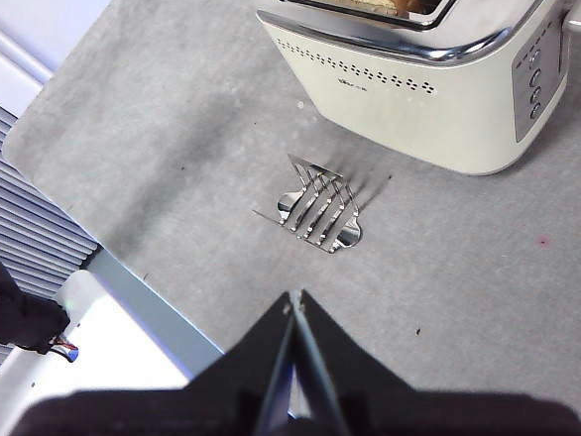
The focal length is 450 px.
proximity winner the point at 206,199 vs the point at 451,283 ... The point at 451,283
camera range to the point at 66,307 ... 628 mm
farther target (the point at 72,154, the point at 58,83) ... The point at 58,83
the point at 126,11 depth value ... 883 mm
depth to the point at 58,98 ... 865 mm
